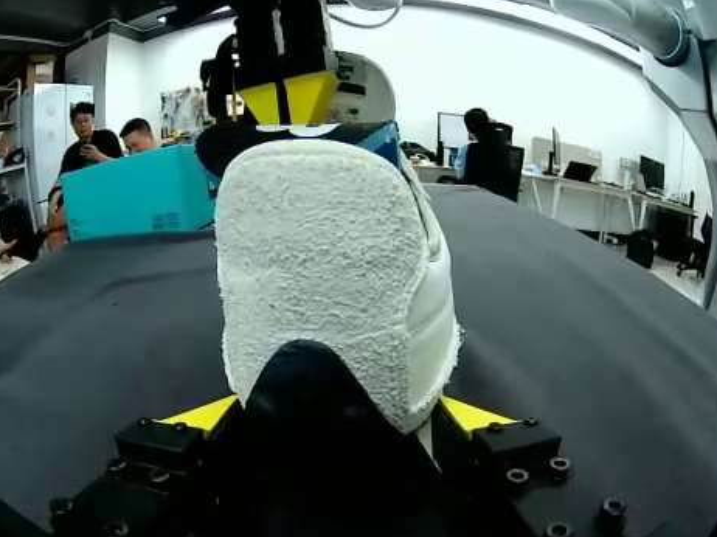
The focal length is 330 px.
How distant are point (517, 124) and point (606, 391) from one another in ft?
11.803

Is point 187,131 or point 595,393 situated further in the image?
point 187,131

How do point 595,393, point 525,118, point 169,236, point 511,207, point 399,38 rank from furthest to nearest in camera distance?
point 525,118, point 399,38, point 511,207, point 169,236, point 595,393

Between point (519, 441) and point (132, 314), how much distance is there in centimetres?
27.6

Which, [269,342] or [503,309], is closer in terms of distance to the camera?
[269,342]

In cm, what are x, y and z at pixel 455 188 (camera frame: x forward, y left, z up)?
(94.7, -29.5, 24.2)

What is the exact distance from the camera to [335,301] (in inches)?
3.09

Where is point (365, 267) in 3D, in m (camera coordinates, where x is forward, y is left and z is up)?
(0.078, -0.002, 0.000)

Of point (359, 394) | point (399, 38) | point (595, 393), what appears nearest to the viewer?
point (359, 394)

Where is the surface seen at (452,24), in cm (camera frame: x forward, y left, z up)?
(261.1, -101.2, 253.7)

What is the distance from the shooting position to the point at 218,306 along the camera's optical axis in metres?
0.243

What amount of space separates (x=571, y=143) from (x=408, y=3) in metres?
2.338

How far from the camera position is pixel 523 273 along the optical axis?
0.310 meters

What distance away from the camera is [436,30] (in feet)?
8.689

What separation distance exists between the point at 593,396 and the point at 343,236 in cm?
16.9

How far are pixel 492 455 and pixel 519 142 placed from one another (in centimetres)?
369.1

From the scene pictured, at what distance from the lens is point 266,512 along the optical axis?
0.266ft

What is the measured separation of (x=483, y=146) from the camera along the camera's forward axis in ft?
6.690

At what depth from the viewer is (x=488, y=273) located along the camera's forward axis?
30.7 centimetres

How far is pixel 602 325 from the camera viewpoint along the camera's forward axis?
0.207m

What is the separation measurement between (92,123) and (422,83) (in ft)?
9.778

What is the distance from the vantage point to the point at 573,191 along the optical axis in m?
3.175

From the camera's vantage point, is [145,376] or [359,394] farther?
[145,376]
